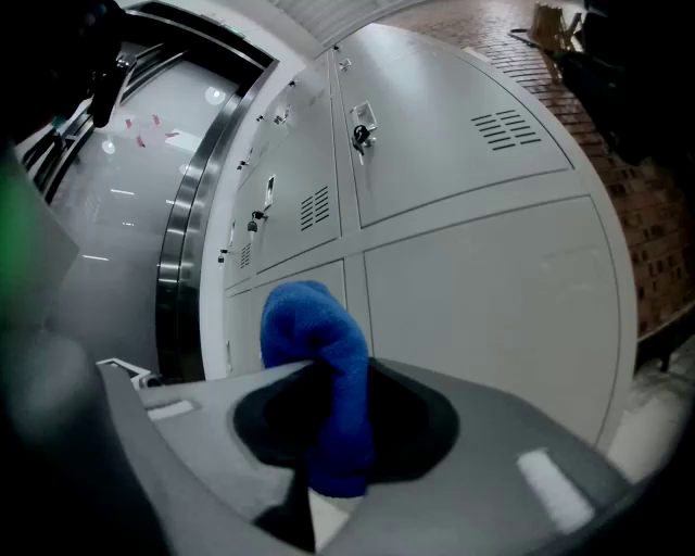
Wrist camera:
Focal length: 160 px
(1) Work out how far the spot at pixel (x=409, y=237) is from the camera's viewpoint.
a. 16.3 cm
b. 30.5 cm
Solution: a
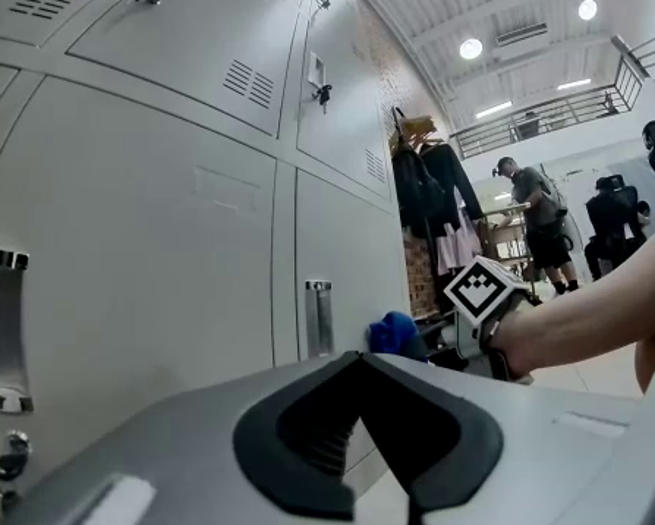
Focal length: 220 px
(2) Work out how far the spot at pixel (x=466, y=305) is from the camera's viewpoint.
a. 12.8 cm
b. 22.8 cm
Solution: b
